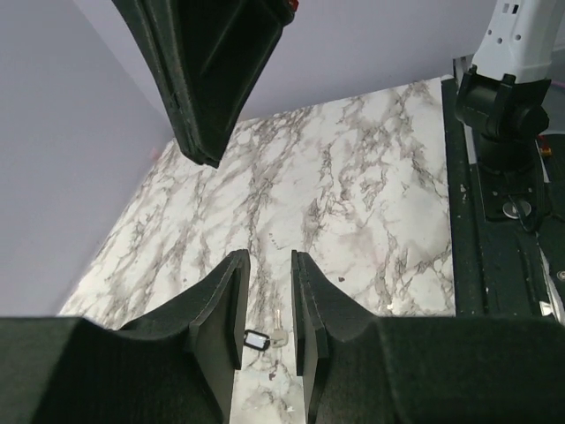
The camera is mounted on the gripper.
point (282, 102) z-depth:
33.0 in
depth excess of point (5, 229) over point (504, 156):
6.8 in
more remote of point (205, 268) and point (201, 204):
Point (201, 204)
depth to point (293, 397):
15.7 in
